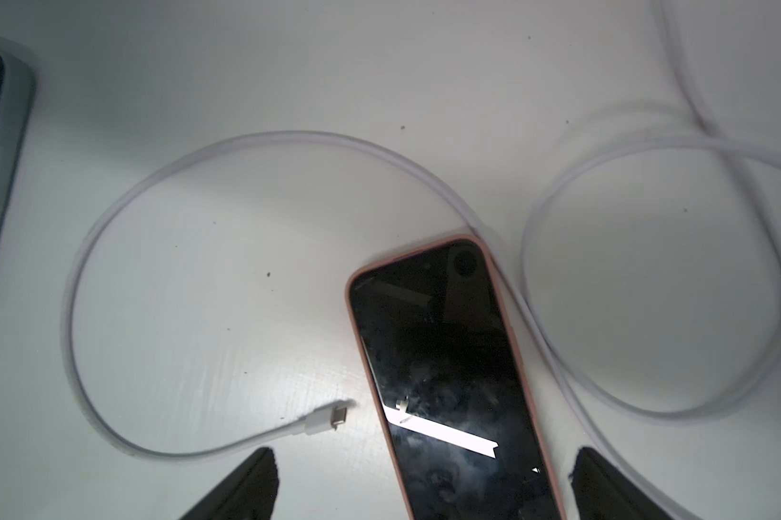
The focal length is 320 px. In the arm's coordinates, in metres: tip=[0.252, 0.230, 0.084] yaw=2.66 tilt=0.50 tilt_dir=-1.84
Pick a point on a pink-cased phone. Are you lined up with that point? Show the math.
Pink-cased phone: pixel (448, 396)
Spot straight below the gripper: (440, 394)
Offset right in the image ≈ 0.004 m
Offset up in the image ≈ -0.001 m
Image right, in the arm's axes = (cos(yaw), sin(yaw)) = (cos(2.66), sin(2.66)) = (-0.886, 0.463)
Image up, in the arm's axes = (-sin(yaw), cos(yaw)) = (-0.463, -0.886)
Move = offset right · image right + offset up · image up = 0.004 · (-0.886, 0.463) + (-0.001) · (-0.463, -0.886) = (-0.003, 0.003) m
New position = tip + move = (0.252, 0.230) + (-0.003, 0.003) = (0.249, 0.233) m
Length of the move = √((-0.003)² + 0.003²) = 0.004 m
Lined up (within 0.02 m)? 0.004 < 0.02, so yes
